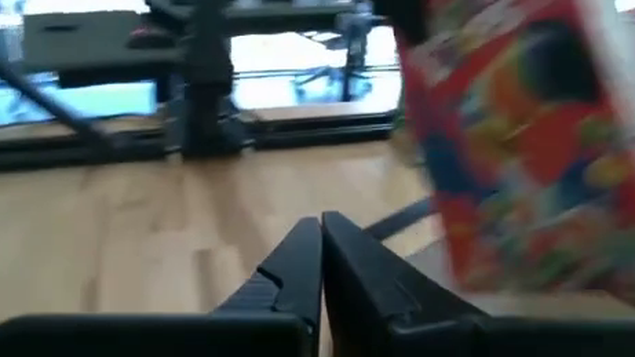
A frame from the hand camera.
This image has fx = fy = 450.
the surface at column 581, row 225 depth (from camera) (inches): 6.6
farther from viewpoint the surface at column 331, row 50 vs the surface at column 565, row 116: surface at column 331, row 50
excess range of the surface at column 110, row 228 relative to the surface at column 455, row 139 (inches): 12.0
